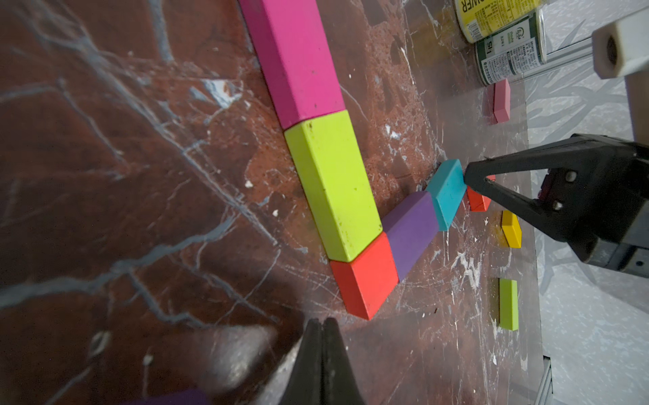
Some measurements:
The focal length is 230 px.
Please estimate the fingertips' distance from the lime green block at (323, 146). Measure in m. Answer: Something like 0.072 m.
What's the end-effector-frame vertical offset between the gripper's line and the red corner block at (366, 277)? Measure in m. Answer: It's 0.010 m up.
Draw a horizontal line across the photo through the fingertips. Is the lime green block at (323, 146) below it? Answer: No.
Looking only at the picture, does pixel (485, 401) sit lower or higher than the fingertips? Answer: Pixel (485, 401) is lower in the picture.
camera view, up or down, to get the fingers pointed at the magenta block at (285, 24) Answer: The gripper should go up.
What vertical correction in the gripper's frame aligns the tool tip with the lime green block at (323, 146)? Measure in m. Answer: You'd move 0.065 m up.
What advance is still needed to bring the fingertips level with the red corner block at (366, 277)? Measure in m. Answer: Around 0.018 m to go.
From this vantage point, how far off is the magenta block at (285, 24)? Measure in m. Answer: 0.085 m or so.
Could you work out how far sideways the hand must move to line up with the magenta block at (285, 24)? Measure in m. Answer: 0.014 m left.
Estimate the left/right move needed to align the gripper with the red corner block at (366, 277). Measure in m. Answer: Should be 0.021 m right.
